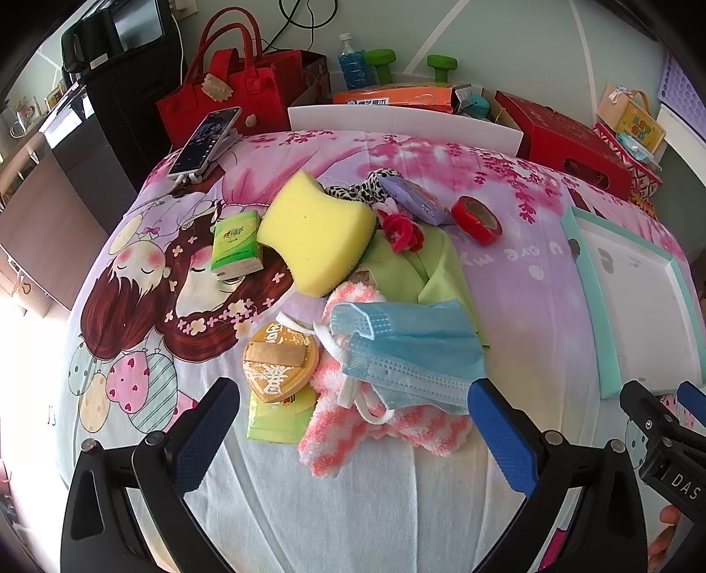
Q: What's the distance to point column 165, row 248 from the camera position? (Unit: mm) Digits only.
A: 252
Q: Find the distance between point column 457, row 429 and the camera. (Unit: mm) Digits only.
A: 151
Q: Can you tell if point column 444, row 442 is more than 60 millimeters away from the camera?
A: yes
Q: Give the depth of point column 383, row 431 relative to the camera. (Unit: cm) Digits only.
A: 15.7
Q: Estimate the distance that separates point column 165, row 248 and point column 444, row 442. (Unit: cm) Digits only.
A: 32.5
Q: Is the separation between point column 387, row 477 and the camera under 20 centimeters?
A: yes
